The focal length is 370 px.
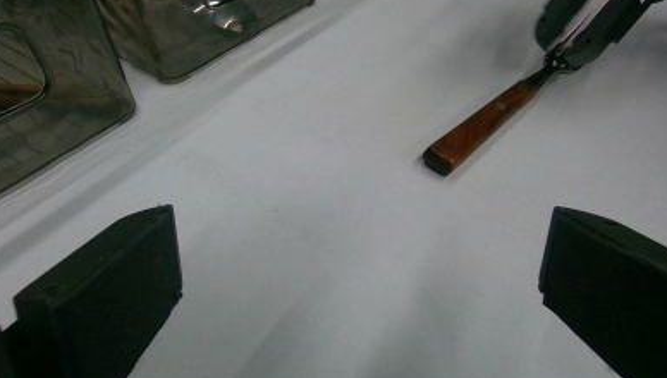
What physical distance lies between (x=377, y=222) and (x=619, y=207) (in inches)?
4.77

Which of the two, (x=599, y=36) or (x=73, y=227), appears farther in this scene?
(x=599, y=36)

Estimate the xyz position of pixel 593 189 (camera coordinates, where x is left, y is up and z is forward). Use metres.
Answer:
(-0.130, 0.000, 0.188)

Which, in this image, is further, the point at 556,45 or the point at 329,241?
the point at 556,45

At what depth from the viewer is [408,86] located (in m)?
0.231

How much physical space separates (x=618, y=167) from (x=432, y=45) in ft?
0.455

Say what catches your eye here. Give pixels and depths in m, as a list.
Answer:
- handle [478, 128]: 0.194 m

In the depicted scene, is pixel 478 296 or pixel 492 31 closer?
pixel 478 296

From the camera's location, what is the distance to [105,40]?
163 millimetres

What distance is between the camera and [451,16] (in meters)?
0.299

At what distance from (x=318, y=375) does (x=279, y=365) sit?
0.045 ft

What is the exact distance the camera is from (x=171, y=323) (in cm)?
12.8

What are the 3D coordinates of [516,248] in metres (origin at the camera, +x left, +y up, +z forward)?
(-0.079, -0.026, 0.161)

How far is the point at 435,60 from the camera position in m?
0.253

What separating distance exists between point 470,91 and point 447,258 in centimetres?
12.4

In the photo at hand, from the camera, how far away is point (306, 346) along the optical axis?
0.127 metres

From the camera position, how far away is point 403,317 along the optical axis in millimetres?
137

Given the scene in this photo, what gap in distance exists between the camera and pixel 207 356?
4.82 inches
